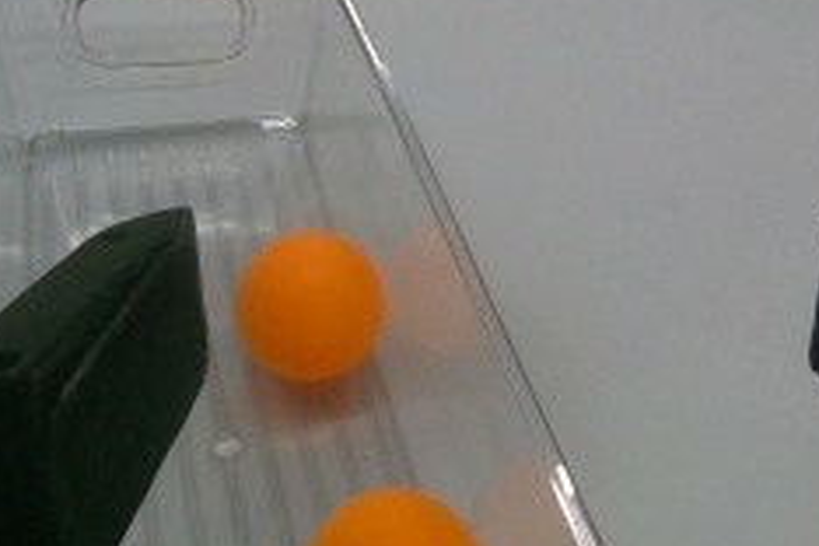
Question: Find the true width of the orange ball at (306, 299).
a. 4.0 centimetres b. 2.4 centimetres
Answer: a. 4.0 centimetres

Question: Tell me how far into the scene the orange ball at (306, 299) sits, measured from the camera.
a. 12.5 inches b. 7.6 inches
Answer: b. 7.6 inches

